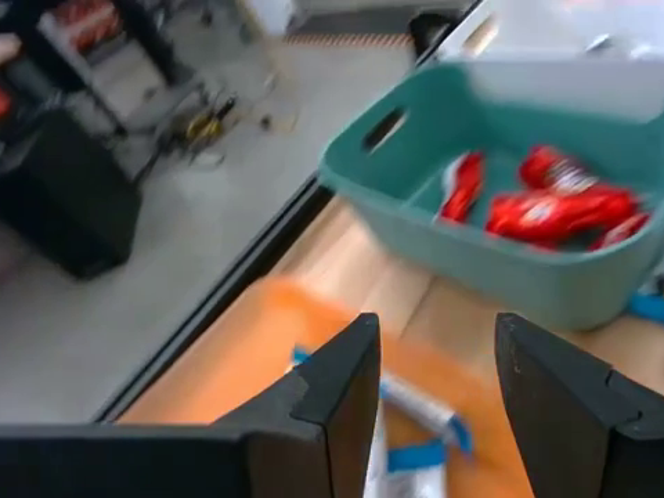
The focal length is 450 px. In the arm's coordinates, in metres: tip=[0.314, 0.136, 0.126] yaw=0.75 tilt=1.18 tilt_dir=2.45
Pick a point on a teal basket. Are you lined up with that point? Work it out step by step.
Teal basket: pixel (432, 122)
Where the gripper would land if lowered vertically: below the image
Offset right in the image ≈ -0.007 m
Offset up in the image ≈ 0.255 m
Image right, in the arm's axes = (cos(yaw), sin(yaw)) = (cos(0.75), sin(0.75)) = (0.732, 0.682)
Image up, in the arm's axes = (-sin(yaw), cos(yaw)) = (-0.682, 0.732)
Move = offset right * image right + offset up * image up = -0.007 * (0.732, 0.682) + 0.255 * (-0.682, 0.732) = (-0.179, 0.182) m
Goal = tip + move = (0.314, 0.136) + (-0.179, 0.182) = (0.135, 0.318) m
Length of the move = sqrt((-0.179)^2 + 0.182^2) = 0.255 m
Lined up (within 0.02 m)? 0.255 >= 0.02, so no
